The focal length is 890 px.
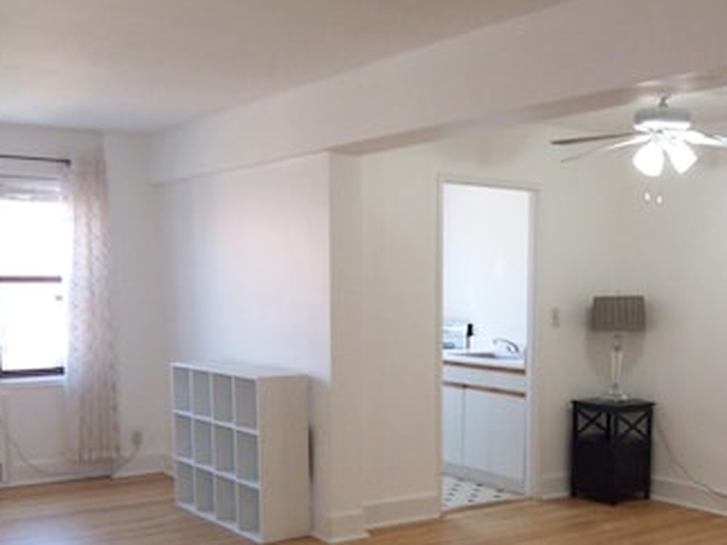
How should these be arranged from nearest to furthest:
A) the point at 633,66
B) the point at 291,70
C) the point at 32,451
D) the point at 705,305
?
the point at 633,66
the point at 291,70
the point at 705,305
the point at 32,451

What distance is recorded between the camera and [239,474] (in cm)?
557

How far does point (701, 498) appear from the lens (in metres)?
5.84

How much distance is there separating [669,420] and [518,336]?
4.99 ft

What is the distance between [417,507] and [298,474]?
0.88 metres

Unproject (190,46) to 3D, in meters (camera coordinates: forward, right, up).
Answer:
(4.50, -0.80, 1.05)

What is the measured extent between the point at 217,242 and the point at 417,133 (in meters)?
2.57

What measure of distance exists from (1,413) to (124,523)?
171 cm

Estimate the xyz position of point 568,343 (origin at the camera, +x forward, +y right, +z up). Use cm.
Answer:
(637, 150, -51)

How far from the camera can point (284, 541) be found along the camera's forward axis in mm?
5311

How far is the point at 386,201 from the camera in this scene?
573 centimetres

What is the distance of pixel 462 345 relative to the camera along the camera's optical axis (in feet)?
25.3

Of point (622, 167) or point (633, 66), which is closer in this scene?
point (633, 66)

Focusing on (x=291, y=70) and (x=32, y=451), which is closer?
(x=291, y=70)

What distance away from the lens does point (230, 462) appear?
227 inches

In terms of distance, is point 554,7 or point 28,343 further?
point 28,343

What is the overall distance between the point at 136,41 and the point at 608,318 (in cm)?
359

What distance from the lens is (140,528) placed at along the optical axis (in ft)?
18.8

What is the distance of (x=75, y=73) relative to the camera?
5141 mm

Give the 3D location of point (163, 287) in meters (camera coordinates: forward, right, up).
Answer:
(7.60, -1.62, -0.14)

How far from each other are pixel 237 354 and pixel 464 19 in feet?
11.0

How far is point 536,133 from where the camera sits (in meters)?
6.17

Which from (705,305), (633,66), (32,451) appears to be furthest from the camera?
(32,451)
